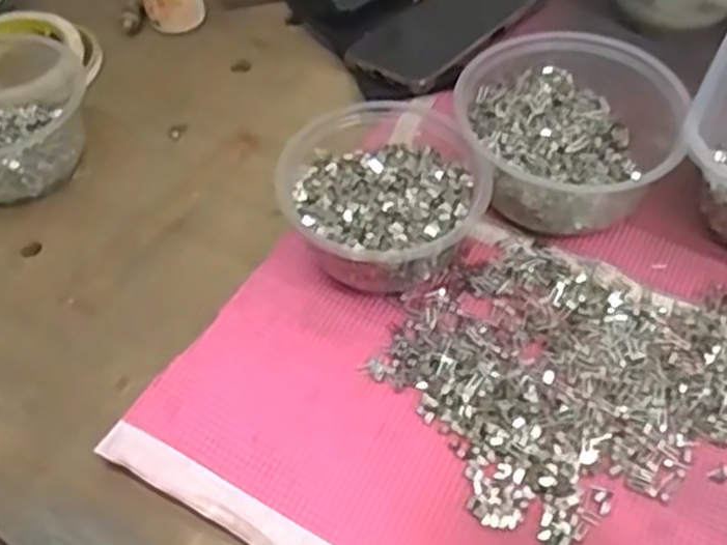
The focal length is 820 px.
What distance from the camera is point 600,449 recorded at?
409mm

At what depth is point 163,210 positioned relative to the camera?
0.529 m

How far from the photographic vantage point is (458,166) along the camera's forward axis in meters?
0.465

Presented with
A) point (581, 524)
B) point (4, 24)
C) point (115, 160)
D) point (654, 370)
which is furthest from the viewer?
point (4, 24)

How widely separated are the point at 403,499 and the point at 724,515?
15.4cm

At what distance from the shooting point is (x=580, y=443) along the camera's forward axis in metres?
0.410

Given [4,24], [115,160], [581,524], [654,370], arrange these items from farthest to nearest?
[4,24]
[115,160]
[654,370]
[581,524]

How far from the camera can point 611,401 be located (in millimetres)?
424

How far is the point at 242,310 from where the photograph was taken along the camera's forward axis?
0.471m

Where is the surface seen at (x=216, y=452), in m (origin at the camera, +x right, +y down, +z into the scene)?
(-0.074, 0.090, 0.417)

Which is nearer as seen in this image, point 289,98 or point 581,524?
point 581,524

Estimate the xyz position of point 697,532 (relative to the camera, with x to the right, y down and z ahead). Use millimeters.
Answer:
(159, 124, 385)

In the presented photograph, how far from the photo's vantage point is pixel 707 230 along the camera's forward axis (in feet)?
1.600

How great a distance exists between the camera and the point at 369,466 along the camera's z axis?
413 millimetres

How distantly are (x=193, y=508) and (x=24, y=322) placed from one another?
0.160 meters

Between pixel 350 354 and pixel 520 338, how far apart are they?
94 millimetres

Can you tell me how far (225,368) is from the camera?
17.52 inches

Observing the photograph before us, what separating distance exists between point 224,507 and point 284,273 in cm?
14.3

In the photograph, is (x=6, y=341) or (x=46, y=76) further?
(x=46, y=76)

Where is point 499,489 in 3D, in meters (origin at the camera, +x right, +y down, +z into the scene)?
(0.066, 0.106, 0.398)

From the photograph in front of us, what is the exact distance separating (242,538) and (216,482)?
3.0cm

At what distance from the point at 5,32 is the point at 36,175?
147 millimetres

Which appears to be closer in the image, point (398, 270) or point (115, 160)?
point (398, 270)
